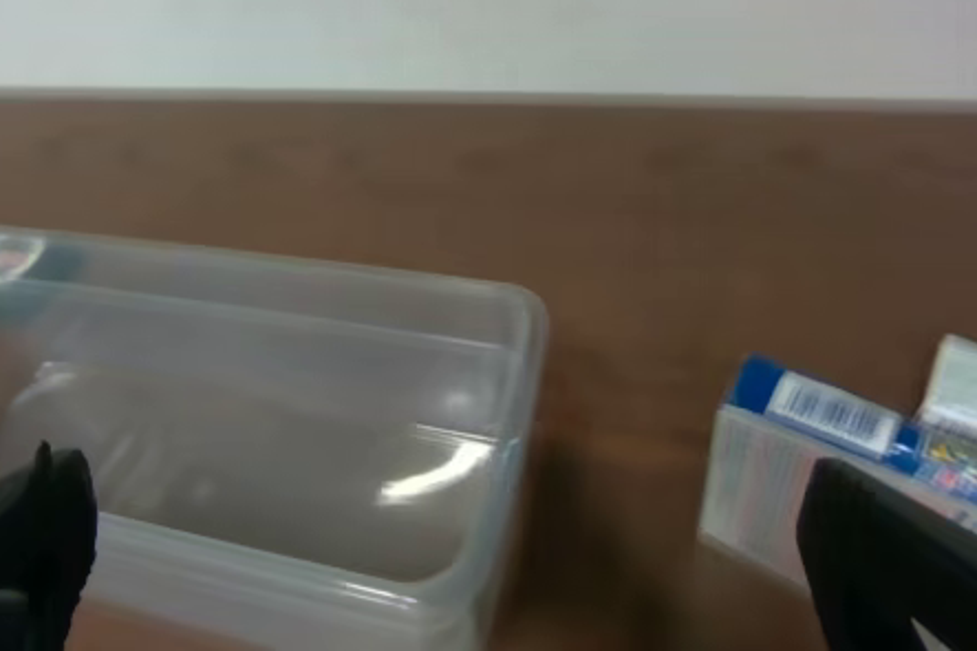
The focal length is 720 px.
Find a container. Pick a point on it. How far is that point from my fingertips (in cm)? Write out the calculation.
Where the fingertips would meet: pixel (444, 513), depth ~ 9.5 cm
Container: pixel (287, 398), depth ~ 37.4 cm
Ahead = object depth - fingertip depth = 37.4 - 9.5 = 27.9 cm
Right of the fingertips ~ -8.2 cm
Down from the fingertips ~ 4.2 cm
Straight-line distance = sqrt(ahead**2 + right**2 + down**2) = sqrt(27.9**2 + (-8.2)**2 + 4.2**2) = 29.4 cm
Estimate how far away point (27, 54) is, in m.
0.691
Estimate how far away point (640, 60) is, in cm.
54.4
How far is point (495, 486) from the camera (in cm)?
22.2
